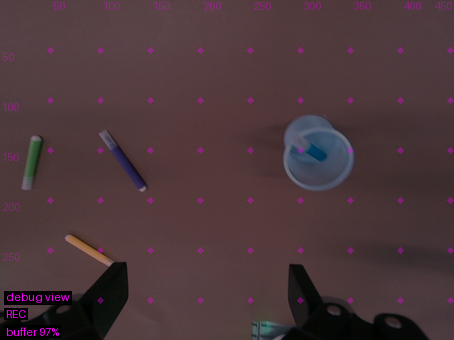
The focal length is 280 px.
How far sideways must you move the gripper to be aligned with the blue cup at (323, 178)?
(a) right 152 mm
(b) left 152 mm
a
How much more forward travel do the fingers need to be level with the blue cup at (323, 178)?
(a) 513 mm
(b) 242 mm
b
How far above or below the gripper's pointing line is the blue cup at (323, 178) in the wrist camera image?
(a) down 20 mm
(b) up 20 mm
b
